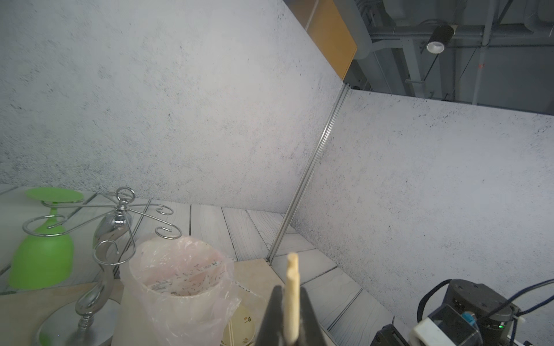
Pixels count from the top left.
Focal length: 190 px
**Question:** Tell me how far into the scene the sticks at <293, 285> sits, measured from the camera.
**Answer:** 75 millimetres

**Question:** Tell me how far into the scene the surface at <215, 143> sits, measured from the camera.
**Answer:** 637 millimetres

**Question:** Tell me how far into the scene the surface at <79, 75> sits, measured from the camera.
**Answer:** 399 millimetres

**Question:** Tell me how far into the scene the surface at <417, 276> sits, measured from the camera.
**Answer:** 654 millimetres

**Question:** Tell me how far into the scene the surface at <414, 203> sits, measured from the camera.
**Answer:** 687 millimetres

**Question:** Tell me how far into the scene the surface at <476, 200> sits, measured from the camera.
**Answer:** 584 millimetres

